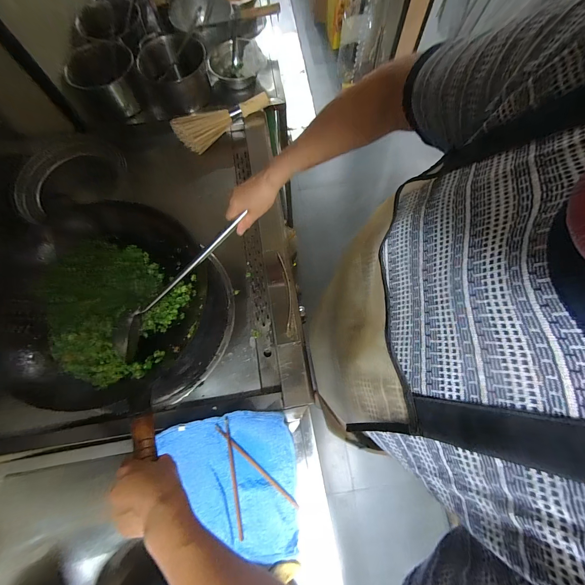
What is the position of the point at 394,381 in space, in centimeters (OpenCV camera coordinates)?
(7.9, 6.9, 21.8)

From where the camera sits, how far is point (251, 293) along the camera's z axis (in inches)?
29.35

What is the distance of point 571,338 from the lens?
13.8 centimetres

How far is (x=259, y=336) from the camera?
27.66 inches

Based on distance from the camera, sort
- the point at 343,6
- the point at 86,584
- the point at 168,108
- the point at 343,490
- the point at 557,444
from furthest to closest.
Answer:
the point at 343,6 → the point at 343,490 → the point at 168,108 → the point at 86,584 → the point at 557,444

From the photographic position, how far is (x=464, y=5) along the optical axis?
1489 mm

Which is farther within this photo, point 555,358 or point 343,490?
point 343,490

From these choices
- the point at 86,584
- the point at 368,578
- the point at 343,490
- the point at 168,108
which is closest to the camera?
the point at 86,584

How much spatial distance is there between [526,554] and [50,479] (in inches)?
31.70

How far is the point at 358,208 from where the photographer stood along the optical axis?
1747 millimetres

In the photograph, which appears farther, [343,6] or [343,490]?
[343,6]

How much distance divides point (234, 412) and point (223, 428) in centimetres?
3.7

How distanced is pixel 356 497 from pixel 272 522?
0.87 metres

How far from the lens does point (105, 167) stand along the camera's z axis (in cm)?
86.0

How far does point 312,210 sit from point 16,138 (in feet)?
4.09

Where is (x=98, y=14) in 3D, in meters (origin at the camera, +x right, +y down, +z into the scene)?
(-0.549, -0.788, 0.797)

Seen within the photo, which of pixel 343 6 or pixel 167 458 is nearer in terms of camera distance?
pixel 167 458

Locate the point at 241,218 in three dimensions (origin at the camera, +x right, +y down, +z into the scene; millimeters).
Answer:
(-98, -142, 538)

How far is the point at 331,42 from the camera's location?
1903 mm

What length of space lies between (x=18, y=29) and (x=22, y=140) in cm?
43.0

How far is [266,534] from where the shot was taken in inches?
21.18

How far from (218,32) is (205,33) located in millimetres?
41

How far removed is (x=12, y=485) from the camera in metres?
0.58
